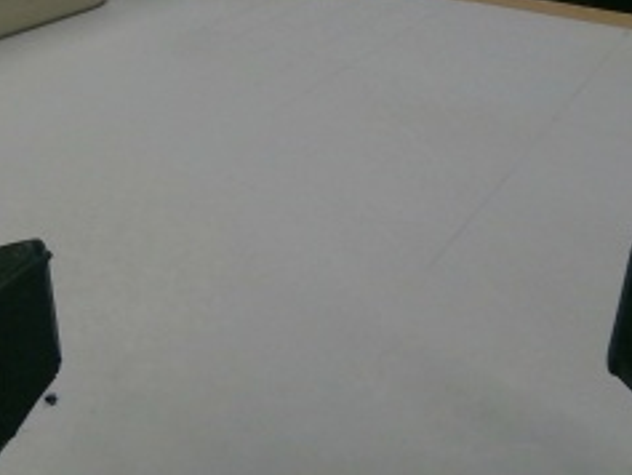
**Question:** Work out whether the spot at (49, 158) or the spot at (524, 94) is the more distant one.
[1] the spot at (49, 158)
[2] the spot at (524, 94)
**Answer:** 2

**Question:** Work out whether the spot at (156, 214) or the spot at (473, 17) is the more distant one.
[1] the spot at (473, 17)
[2] the spot at (156, 214)
**Answer:** 1

**Question:** Work out whether the spot at (102, 318) or the spot at (214, 150) is the more distant one.
[1] the spot at (214, 150)
[2] the spot at (102, 318)
**Answer:** 1

**Question:** Give the depth of the spot at (510, 108) relative to the camera.
[1] 303 mm
[2] 609 mm
**Answer:** 1

**Question:** Please give distance of the spot at (214, 150) from the spot at (473, 17).
[1] 526 mm
[2] 243 mm
**Answer:** 2

**Question:** Could you tell me how far apart the spot at (49, 158) and the spot at (524, 94) really are?
[1] 243 mm
[2] 861 mm
[3] 1620 mm
[4] 458 mm
**Answer:** 1

